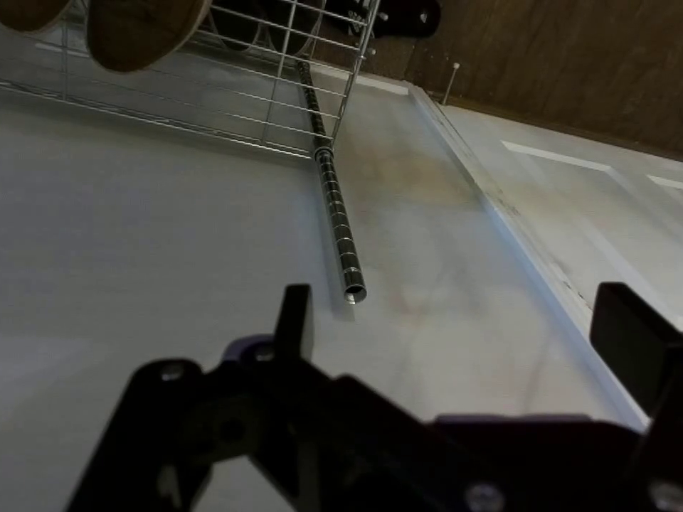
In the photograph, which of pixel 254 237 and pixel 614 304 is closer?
pixel 614 304

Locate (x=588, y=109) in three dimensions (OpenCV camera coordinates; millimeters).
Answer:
(694, -413, 1444)

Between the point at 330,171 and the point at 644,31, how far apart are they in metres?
1.146

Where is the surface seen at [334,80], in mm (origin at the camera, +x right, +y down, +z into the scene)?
(-13, -357, 1060)

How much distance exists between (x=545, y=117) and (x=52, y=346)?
137.7 centimetres

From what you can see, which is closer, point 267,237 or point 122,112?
point 267,237

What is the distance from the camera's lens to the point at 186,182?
61.0 centimetres

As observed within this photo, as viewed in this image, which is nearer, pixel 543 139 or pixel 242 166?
pixel 242 166

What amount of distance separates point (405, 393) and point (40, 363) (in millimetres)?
275

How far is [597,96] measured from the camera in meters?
1.425

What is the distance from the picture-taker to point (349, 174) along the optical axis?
2.510 feet

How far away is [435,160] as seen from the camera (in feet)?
3.030

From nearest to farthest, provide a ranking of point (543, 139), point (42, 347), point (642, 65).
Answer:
point (42, 347)
point (543, 139)
point (642, 65)

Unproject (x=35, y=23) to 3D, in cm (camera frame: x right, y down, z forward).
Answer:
(-31.7, -24.2, 55.3)

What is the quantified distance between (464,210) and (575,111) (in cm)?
87.2

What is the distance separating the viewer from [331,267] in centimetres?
55.6

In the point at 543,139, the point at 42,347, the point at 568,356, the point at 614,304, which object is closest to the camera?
the point at 614,304

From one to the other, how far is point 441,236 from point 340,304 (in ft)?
0.772

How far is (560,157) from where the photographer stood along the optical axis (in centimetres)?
120.7

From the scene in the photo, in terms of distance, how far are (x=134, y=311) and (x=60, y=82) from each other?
43.5cm

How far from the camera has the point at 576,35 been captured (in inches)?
51.36

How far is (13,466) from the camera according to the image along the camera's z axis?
0.310 metres

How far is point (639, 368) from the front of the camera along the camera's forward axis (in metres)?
0.133
